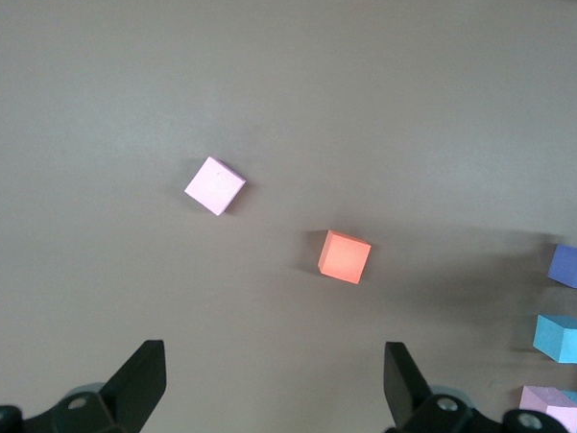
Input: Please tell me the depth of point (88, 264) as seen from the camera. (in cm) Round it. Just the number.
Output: 60
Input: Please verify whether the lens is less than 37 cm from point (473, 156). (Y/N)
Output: N
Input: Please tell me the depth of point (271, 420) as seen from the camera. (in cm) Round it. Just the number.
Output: 64
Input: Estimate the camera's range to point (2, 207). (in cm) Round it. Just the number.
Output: 59
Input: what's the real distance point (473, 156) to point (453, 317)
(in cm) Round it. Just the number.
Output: 28
